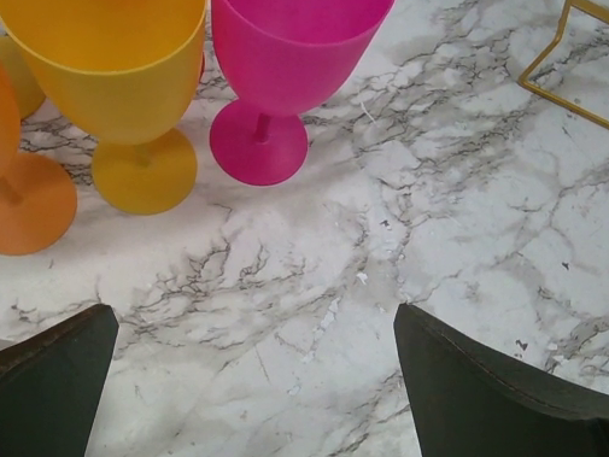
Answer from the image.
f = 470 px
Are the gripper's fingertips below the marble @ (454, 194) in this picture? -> yes
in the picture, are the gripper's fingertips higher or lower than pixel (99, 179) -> lower
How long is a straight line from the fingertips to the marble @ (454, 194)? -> 28.1 cm
